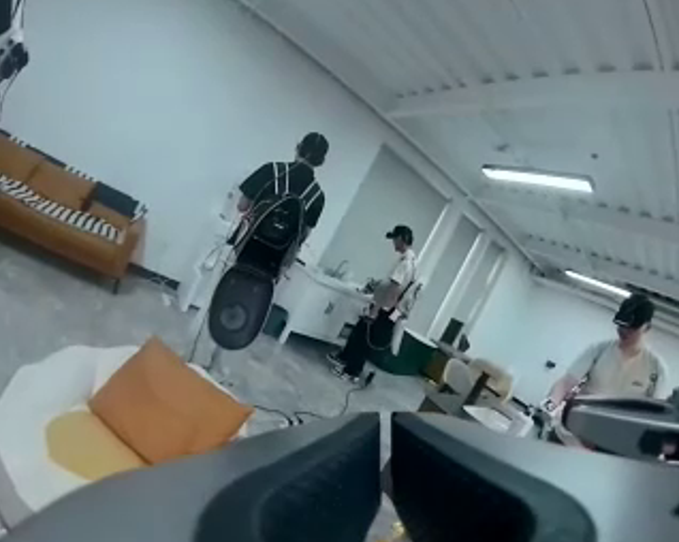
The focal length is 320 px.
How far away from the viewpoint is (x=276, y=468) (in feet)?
0.259

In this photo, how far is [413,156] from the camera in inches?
154.24

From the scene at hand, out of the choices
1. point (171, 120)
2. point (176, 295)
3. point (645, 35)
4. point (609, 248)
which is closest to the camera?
point (645, 35)

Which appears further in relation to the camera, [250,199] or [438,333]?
[438,333]

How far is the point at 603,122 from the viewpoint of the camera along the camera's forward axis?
1783 millimetres

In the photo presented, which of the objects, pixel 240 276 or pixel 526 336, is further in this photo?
pixel 526 336

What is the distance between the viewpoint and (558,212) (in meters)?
3.325

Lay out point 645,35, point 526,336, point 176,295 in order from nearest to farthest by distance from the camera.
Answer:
point 645,35 → point 176,295 → point 526,336

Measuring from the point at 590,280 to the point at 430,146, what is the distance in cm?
314.2

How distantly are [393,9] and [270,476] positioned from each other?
2.805m

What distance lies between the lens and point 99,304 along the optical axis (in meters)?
2.120

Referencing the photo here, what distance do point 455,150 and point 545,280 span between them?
2733 mm

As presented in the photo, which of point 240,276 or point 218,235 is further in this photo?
point 218,235

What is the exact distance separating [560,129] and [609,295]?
3186mm

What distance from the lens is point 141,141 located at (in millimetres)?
2629

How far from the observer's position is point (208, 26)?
8.237 ft

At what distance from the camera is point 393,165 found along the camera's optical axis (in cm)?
392.0

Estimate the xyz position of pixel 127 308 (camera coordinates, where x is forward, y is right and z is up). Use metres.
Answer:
(2.302, -1.643, -0.299)

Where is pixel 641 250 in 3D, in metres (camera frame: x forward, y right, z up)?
(2.975, 3.704, 0.208)

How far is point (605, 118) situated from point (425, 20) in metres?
1.527

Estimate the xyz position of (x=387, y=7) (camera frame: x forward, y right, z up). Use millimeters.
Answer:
(1987, 316, 2002)

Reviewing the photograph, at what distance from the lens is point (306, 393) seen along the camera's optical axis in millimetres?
2529

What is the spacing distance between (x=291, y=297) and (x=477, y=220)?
3087 mm
